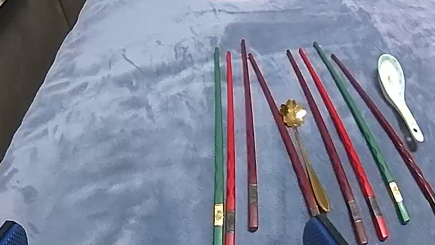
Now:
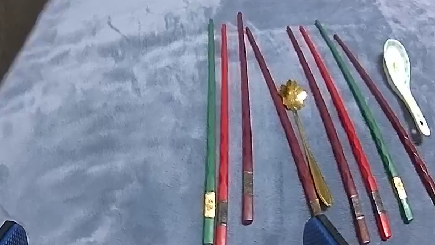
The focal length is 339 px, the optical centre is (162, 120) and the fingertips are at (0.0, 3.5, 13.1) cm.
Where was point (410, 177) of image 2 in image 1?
[406, 182]
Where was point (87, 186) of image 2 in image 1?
[108, 203]
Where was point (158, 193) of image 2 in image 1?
[173, 207]
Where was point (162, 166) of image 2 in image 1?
[175, 183]
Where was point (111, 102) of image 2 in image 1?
[128, 128]
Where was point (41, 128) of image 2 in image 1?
[65, 152]
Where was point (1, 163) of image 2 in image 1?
[29, 185]
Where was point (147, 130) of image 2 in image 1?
[161, 152]
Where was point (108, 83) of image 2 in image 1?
[124, 111]
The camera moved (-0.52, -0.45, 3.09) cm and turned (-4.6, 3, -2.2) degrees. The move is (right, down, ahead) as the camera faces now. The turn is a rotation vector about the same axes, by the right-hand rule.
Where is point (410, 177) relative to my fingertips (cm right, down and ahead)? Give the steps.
Match in image 1: (406, 182)
Lens distortion: large, but it has little effect on this depth
With the camera's turn undone = (406, 182) rotated by (4.6, -3, 2.2) degrees = (375, 161)
Shift in x = 375 - 410 = -35 px
Pixels from centre = 375 - 162 = 213 px
Depth = (focal length * move right - pixels from centre * move ahead) / shift = (339 * (-0.52) - 213 * 3.09) / (-35) = (-176.28 - 658.17) / (-35) = -834.45 / (-35) = 23.8 cm
Right of the camera ≈ 22.1 cm
Down from the camera ≈ 5.0 cm
Offset = (right, down, depth) - fingertips = (22.1, 5.0, 23.8) - (0.0, 3.5, 13.1) = (22.1, 1.5, 10.7) cm
Is that point where the fingertips would close? no
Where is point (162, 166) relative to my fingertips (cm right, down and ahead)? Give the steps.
Match in image 1: (175, 183)
Lens distortion: too large to triangulate
Depth by eye ≈ 26.4 cm
Right of the camera = (x - centre x) * depth / focal length = (162 - 162) * 26.4 / 339 = 0.0 cm
Down from the camera = (y - centre y) * depth / focal length = (166 - 120) * 26.4 / 339 = 3.6 cm
Offset = (right, down, depth) - fingertips = (0.0, 3.6, 26.4) - (0.0, 3.5, 13.1) = (0.0, 0.1, 13.3) cm
Is that point where the fingertips would close? no
